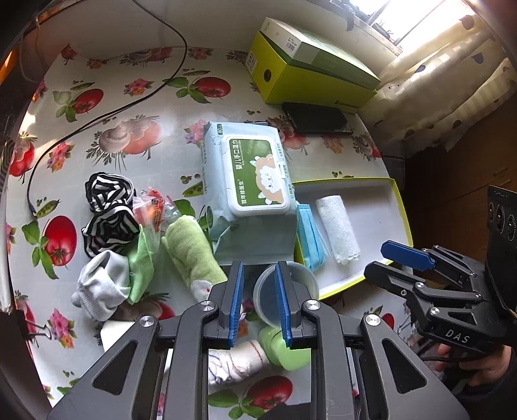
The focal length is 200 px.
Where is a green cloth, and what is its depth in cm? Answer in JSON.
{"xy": [185, 242], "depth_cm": 17.4}
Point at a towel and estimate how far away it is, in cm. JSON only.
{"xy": [331, 207], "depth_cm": 27.6}
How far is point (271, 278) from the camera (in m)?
0.18
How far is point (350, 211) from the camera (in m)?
0.32
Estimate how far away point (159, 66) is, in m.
0.28
